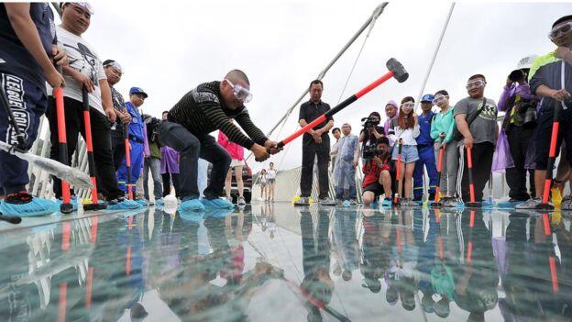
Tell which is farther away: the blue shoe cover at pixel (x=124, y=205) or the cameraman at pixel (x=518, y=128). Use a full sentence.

Between the blue shoe cover at pixel (x=124, y=205) and the cameraman at pixel (x=518, y=128), the greater distance from the camera belongs to the cameraman.

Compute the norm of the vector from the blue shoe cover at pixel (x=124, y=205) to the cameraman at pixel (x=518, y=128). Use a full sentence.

The distance from the blue shoe cover at pixel (x=124, y=205) to the cameraman at pixel (x=518, y=128) is 4.37 metres.

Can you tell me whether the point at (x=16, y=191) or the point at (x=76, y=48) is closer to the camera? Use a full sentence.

Depth-wise, of the point at (x=16, y=191) and the point at (x=76, y=48), the nearer is the point at (x=16, y=191).

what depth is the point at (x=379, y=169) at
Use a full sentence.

The point at (x=379, y=169) sits 5.84 metres from the camera.

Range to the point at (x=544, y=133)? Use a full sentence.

In camera coordinates, the point at (x=544, y=133) has a depth of 3.81 metres.

